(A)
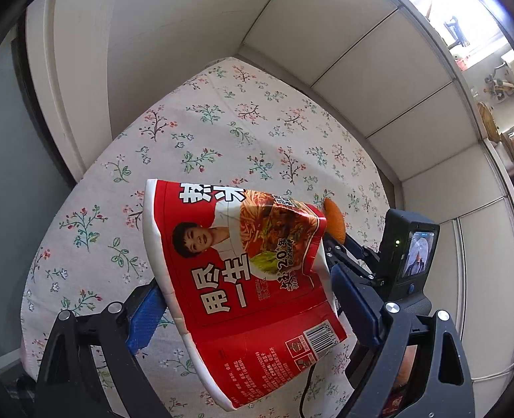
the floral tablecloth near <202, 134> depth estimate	0.25 m
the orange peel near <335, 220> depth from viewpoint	0.29 m
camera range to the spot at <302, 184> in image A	0.31 m
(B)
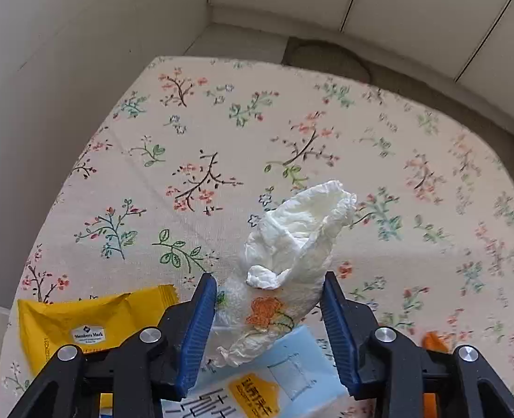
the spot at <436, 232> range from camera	0.21 m
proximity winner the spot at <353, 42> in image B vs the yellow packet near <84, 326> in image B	The yellow packet near <84, 326> in image B
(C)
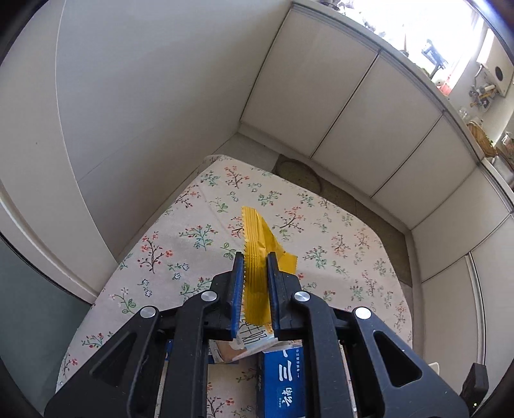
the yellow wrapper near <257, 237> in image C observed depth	0.13 m
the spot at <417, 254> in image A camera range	0.14 m
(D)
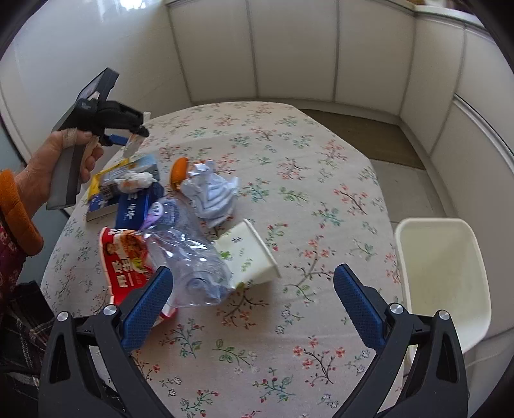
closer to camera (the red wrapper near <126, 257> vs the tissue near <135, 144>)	The red wrapper
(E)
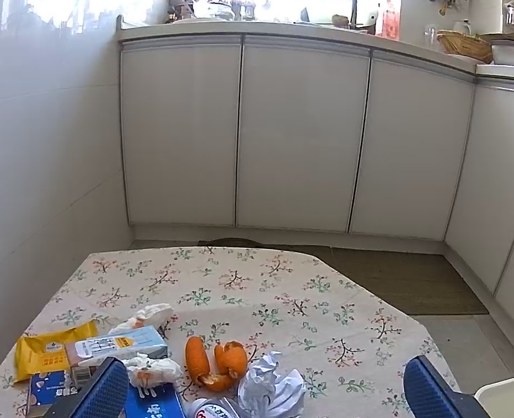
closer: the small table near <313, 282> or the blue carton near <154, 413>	The blue carton
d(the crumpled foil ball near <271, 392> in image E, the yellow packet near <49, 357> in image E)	0.29 m
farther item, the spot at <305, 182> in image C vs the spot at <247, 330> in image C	The spot at <305, 182> in image C
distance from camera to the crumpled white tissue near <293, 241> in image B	0.11 m
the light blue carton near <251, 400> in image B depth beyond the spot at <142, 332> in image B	0.05 m
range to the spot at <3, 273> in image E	0.52 m
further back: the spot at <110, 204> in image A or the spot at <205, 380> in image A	The spot at <110, 204> in image A
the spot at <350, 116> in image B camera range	0.25 m
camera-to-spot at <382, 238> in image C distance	0.92 m
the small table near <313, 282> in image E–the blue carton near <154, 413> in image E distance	0.36 m
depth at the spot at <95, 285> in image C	0.18 m
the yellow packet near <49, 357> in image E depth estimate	0.35 m
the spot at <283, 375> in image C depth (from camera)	0.17 m
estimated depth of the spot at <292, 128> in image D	0.38 m
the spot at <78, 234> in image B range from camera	0.18 m
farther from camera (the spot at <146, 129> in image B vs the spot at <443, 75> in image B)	The spot at <443, 75> in image B
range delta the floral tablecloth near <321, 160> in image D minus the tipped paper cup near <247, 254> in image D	0.14 m
